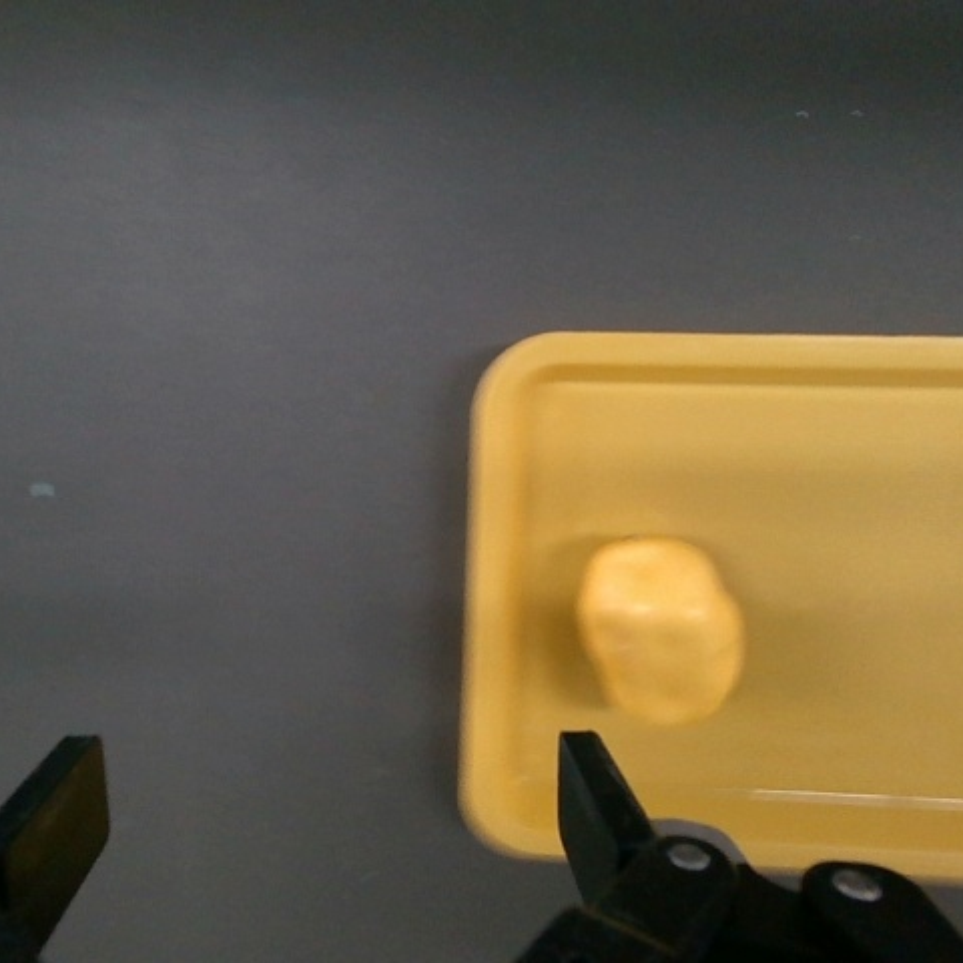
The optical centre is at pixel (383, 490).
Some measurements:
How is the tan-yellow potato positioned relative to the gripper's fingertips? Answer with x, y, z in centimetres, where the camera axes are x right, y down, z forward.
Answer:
(13.2, 0.2, 17.8)
